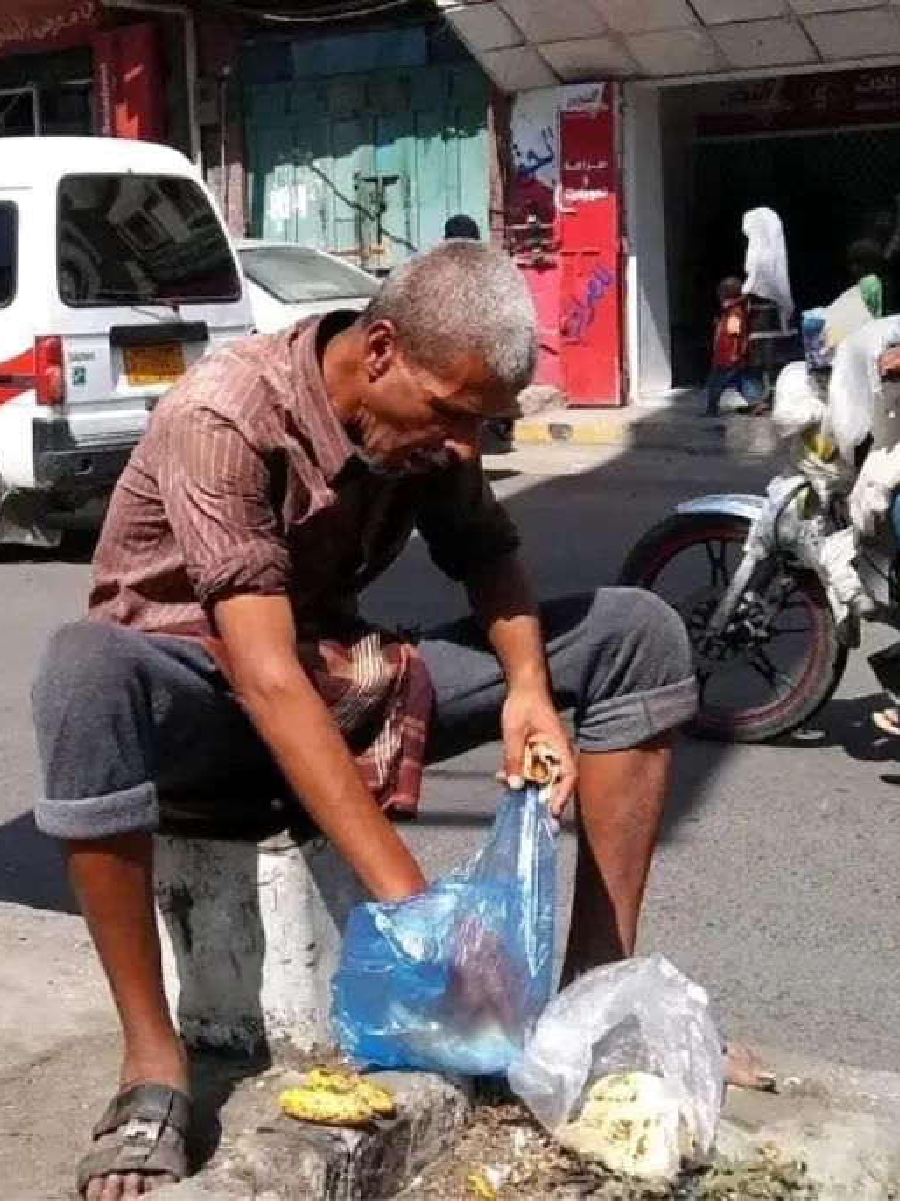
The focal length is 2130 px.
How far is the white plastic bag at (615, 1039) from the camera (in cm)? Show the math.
Opposite edges: (507, 1076), (725, 1076)
Actual span ~ 31.8 cm
Span in pixels = 725 - 507 = 218 px
Distance = focal length * actual span / span in pixels = 2130 * 31.8 / 218 = 310.7 cm
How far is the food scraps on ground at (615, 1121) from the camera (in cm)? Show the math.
Opposite edges: (554, 1133), (693, 1132)
Actual span ~ 20.0 cm
Span in pixels = sqrt((693 - 554)**2 + (1133 - 1132)**2) = 139 px
Distance = focal length * actual span / span in pixels = 2130 * 20.0 / 139 = 306.5 cm
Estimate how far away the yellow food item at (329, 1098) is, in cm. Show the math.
Opposite edges: (279, 1094), (396, 1109)
Actual span ~ 16.9 cm
Span in pixels = sqrt((396 - 279)**2 + (1109 - 1094)**2) = 118 px
Distance = focal length * actual span / span in pixels = 2130 * 16.9 / 118 = 305.1 cm
